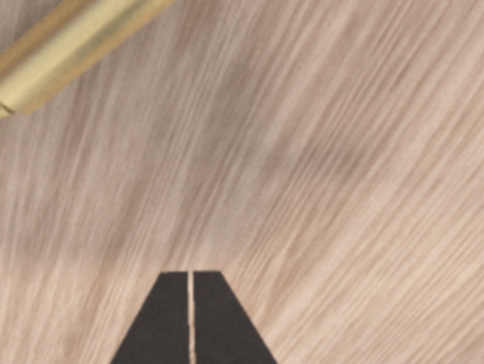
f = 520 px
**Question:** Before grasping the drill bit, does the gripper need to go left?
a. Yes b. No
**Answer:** a.

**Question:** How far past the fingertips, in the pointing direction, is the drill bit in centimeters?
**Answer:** 1.1 centimeters

